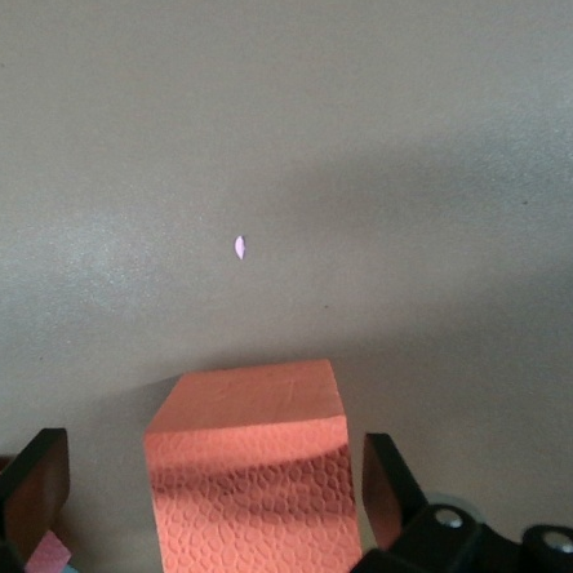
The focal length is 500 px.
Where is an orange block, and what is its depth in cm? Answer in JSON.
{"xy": [248, 453], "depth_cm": 14.4}
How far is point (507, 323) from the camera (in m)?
0.194
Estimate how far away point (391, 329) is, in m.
0.198
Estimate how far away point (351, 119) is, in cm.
19.3
